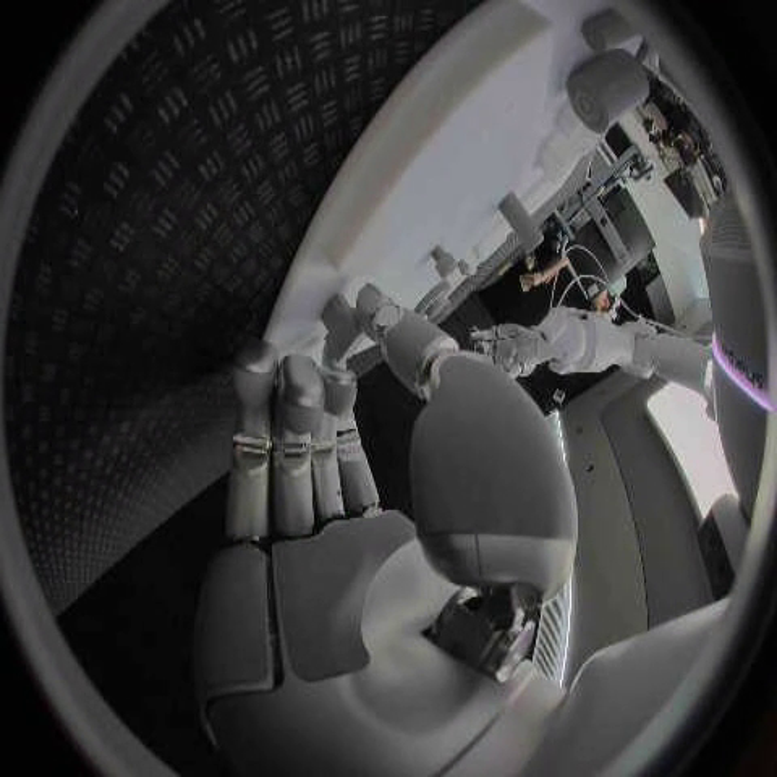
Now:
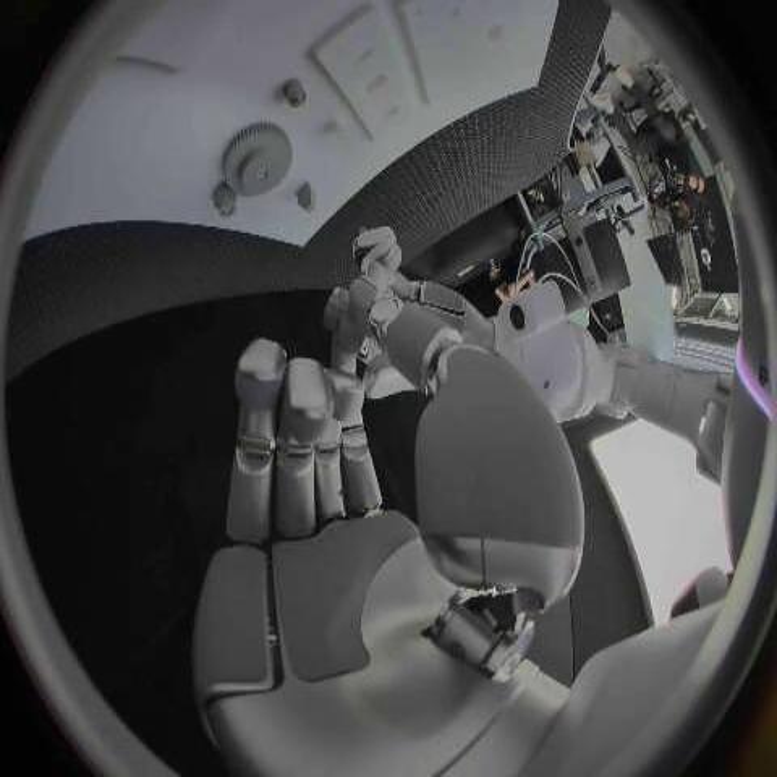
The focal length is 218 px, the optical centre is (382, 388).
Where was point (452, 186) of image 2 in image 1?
[509, 244]
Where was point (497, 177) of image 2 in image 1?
[538, 220]
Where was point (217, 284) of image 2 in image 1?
[369, 363]
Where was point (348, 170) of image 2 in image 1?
[462, 276]
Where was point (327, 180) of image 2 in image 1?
[451, 286]
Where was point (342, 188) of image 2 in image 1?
[455, 285]
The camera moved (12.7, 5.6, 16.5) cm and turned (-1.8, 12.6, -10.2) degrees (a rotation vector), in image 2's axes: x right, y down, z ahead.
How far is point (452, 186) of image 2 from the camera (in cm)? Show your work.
In image 1: (509, 244)
Lens distortion: too large to triangulate
Estimated depth ≈ 33.4 cm
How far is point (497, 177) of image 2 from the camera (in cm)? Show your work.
In image 1: (538, 220)
Lens distortion: too large to triangulate
Estimated depth ≈ 34.3 cm
